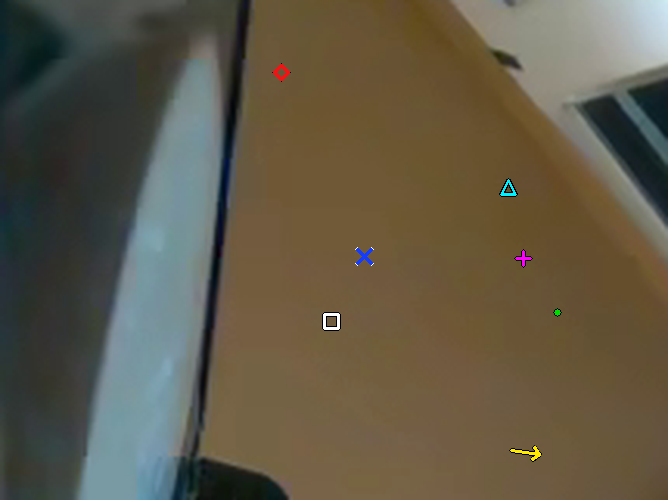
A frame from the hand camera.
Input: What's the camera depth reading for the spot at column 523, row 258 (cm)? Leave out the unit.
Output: 106.6
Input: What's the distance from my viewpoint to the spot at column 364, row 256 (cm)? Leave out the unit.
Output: 100.3
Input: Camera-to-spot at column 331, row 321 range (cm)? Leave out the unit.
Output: 98.7
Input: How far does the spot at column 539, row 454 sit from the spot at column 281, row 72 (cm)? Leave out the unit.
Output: 44.7
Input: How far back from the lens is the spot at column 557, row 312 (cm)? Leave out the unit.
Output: 107.5
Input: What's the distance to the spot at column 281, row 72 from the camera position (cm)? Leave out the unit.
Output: 98.8
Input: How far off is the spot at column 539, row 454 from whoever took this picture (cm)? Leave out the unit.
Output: 105.7
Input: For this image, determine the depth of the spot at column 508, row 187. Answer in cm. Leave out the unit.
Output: 106.7
